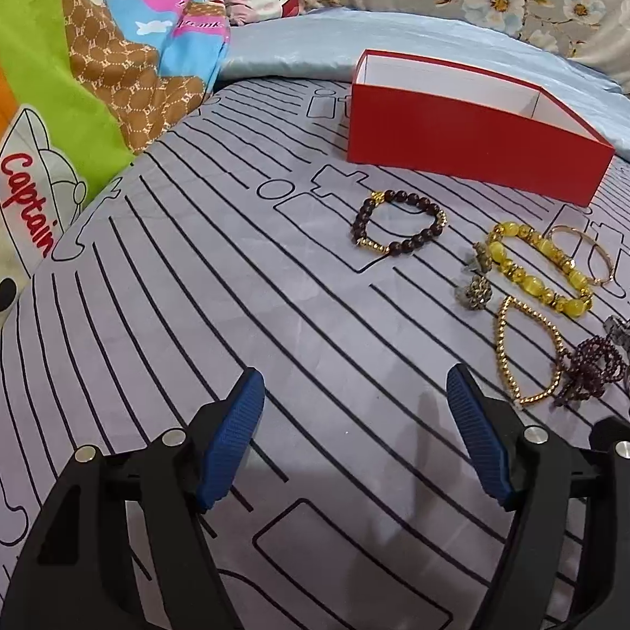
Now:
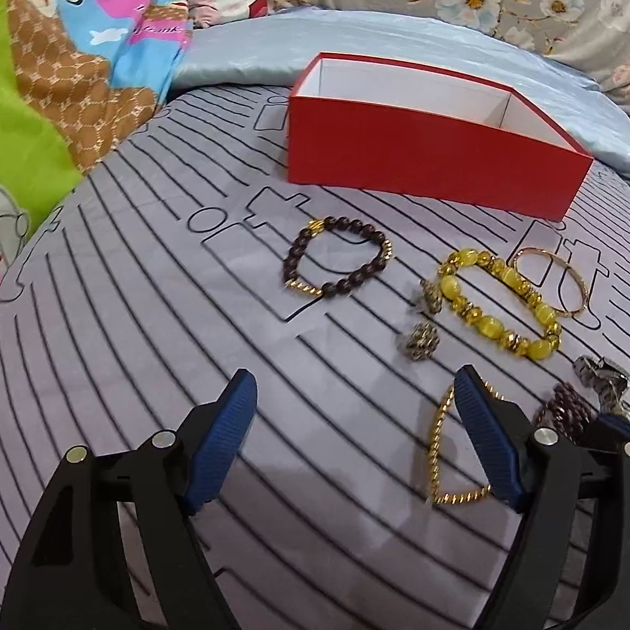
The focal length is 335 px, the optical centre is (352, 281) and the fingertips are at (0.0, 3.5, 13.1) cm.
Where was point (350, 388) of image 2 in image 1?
[419, 329]
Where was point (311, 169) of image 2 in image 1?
[368, 150]
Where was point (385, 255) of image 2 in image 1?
[441, 223]
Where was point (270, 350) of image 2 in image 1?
[346, 297]
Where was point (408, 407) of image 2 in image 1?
[469, 346]
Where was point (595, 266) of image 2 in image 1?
[619, 246]
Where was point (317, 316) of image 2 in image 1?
[386, 269]
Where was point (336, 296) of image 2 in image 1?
[401, 254]
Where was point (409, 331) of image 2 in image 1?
[465, 285]
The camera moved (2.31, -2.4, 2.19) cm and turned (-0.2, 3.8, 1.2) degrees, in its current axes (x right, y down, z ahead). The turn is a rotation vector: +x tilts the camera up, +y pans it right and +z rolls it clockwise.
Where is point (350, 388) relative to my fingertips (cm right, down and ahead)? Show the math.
Same point in image 1: (419, 329)
Lens distortion: small
Corrected for the turn = (419, 329) rotated by (0.2, -3.8, -1.2) degrees = (397, 326)
Parallax in y = 326 - 388 = -62 px
Pixels from centre = 326 - 281 = 45 px
Depth = (focal length * move down - pixels from centre * move ahead) / parallax = (335 * (-2.4) - 45 * 2.19) / (-62) = (-804 - 98.55) / (-62) = -902.55 / (-62) = 14.6 cm
Right of the camera ~ -0.1 cm
Down from the camera ~ 4.8 cm
Offset = (right, down, depth) - fingertips = (-0.1, 4.8, 14.6) - (0.0, 3.5, 13.1) = (-0.1, 1.3, 1.5) cm
Would the fingertips close on that exact spot? maybe
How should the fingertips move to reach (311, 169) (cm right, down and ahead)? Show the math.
Same point in image 1: (368, 150)
Lens distortion: too large to triangulate
Estimated depth ~ 22.1 cm
Right of the camera ~ -2.9 cm
Down from the camera ~ -7.7 cm
Offset = (right, down, depth) - fingertips = (-2.9, -7.7, 22.1) - (0.0, 3.5, 13.1) = (-2.9, -11.2, 9.0) cm
Would the fingertips close on that exact spot? no
